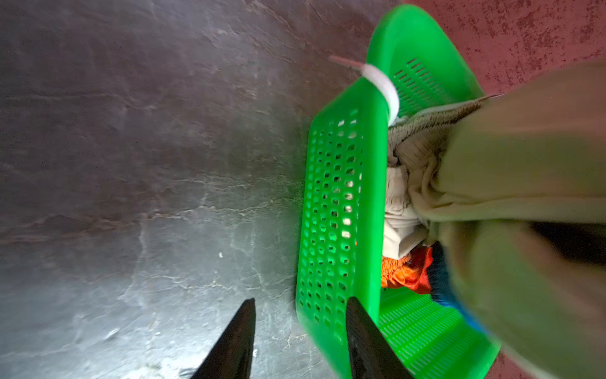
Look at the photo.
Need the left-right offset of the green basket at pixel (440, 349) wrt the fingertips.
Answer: Right: 143 mm
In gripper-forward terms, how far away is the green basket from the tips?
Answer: 61 mm
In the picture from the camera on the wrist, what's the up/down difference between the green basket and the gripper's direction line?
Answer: Down: 144 mm
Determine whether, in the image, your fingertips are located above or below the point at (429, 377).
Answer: Above
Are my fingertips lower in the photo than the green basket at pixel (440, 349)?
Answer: No
